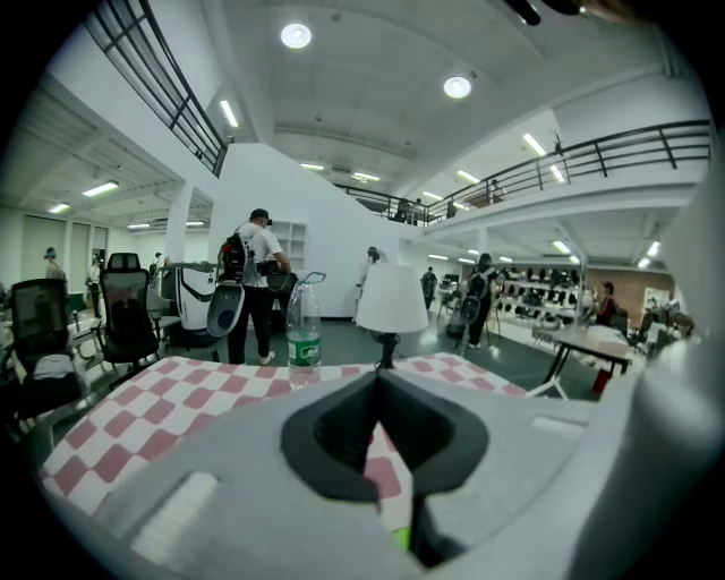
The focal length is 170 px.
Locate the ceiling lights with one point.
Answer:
(297, 37)

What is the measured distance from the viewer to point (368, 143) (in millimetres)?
4413

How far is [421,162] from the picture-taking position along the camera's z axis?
4703mm

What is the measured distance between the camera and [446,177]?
515.6 cm

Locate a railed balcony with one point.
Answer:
[588,154]

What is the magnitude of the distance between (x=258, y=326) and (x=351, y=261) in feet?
6.74

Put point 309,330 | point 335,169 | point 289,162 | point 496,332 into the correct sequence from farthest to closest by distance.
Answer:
point 335,169 > point 496,332 > point 289,162 > point 309,330

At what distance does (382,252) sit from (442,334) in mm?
1925

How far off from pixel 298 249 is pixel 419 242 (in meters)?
3.77

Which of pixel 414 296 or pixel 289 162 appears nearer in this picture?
pixel 414 296

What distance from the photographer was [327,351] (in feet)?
6.46

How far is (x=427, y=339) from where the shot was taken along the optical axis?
2.67m

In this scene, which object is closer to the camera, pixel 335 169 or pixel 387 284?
pixel 387 284

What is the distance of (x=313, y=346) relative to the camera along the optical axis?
38.8cm

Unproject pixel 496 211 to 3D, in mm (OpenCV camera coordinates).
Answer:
(2389, -1482, 2656)

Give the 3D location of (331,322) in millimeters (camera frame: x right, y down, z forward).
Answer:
(-738, 622, 3098)

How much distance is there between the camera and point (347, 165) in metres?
5.58

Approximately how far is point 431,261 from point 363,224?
378.3cm

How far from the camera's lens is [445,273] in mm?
6325
